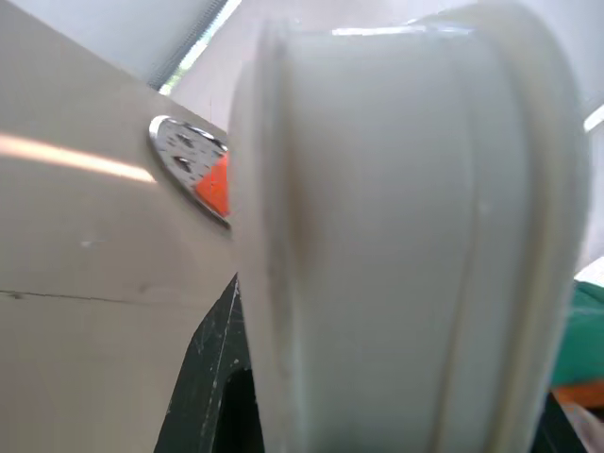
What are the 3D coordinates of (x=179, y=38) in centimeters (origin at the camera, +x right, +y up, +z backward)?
(-27.4, 42.5, -83.0)

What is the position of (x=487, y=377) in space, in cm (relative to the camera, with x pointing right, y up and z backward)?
(3.0, -2.5, -6.0)

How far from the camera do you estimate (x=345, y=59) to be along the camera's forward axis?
63 mm

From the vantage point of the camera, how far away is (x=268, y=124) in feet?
0.182

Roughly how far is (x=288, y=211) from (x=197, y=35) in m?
0.924

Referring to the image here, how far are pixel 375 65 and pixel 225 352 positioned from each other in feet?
0.182

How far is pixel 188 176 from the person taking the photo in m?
0.462

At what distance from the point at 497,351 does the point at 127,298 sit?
24.9cm

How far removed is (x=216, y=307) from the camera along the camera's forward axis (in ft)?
0.239

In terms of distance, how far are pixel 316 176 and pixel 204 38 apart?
3.027ft

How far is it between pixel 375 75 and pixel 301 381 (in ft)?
0.168

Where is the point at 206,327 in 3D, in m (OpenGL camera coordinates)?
(-0.018, -0.019, -0.069)

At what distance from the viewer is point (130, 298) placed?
257 millimetres

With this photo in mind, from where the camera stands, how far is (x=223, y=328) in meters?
0.068

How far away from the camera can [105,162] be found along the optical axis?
1.179 ft

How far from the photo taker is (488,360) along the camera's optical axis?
0.197 feet

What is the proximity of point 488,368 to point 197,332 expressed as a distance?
50 mm

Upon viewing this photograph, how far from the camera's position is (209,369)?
0.207 ft
